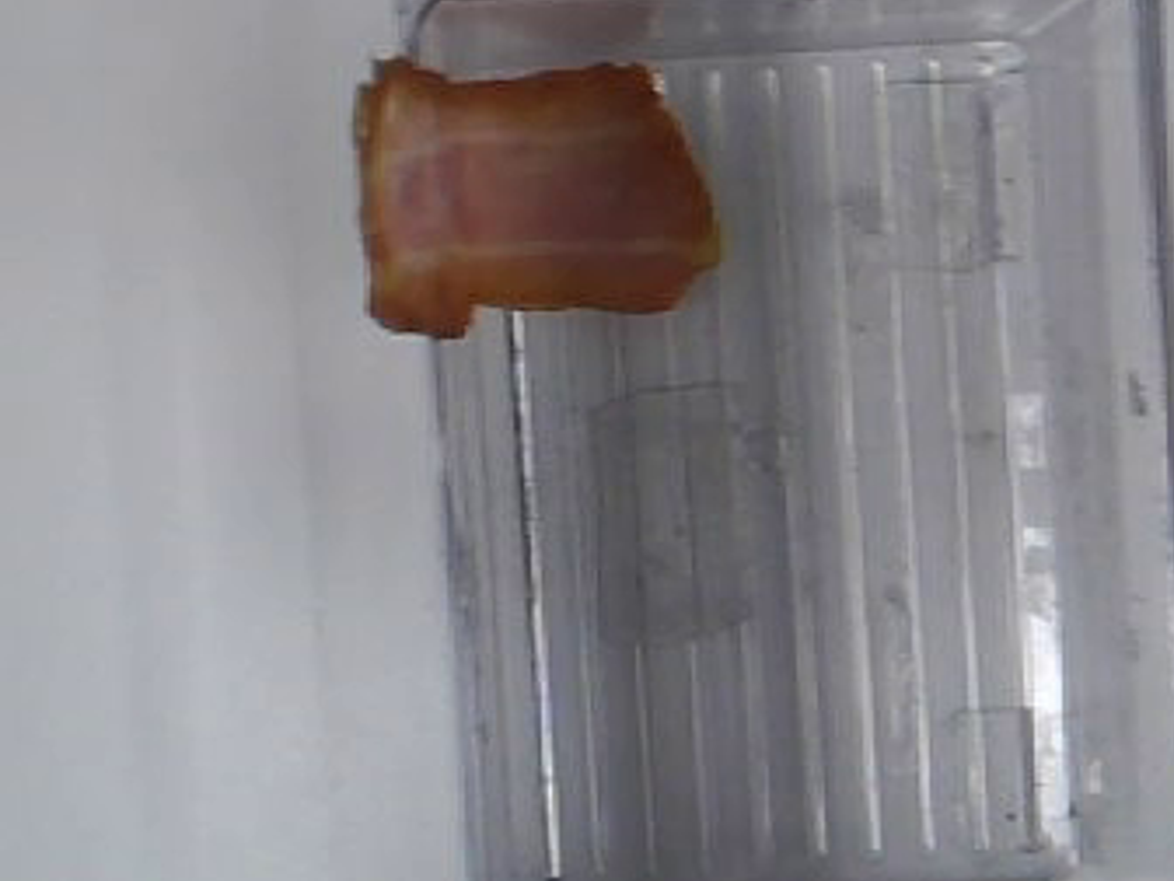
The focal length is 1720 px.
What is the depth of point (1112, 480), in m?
0.36
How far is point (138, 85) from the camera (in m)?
0.34
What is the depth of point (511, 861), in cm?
35.1
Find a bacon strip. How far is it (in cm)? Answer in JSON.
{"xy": [546, 190], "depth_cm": 34.4}
